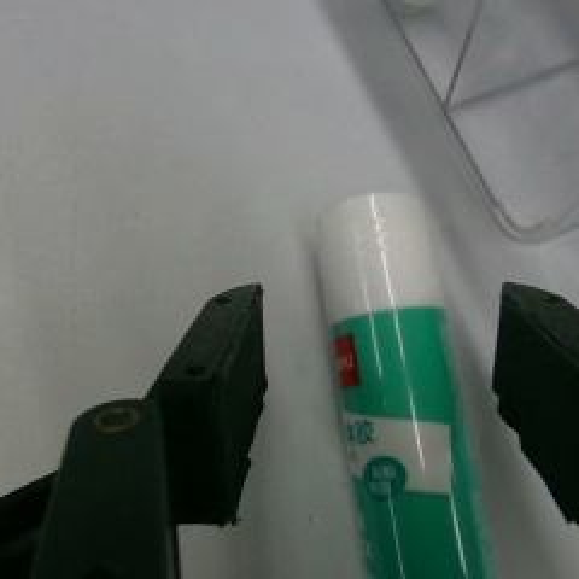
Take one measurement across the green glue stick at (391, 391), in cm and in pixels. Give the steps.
Physical size ≈ 2.2 cm
Edge pixels: (342, 400), (454, 380)
Size in the image = √((454 − 342)² + (400 − 380)²) = 114 px
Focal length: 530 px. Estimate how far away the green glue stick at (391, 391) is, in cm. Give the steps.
Depth = focal length × physical size ÷ size in the image = 530 × 2.2 ÷ 114 = 10.2 cm
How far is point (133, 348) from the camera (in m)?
0.126
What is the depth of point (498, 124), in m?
0.142
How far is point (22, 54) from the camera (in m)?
0.149
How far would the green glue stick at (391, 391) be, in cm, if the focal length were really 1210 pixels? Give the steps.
Depth = focal length × physical size ÷ size in the image = 1210 × 2.2 ÷ 114 = 23.4 cm
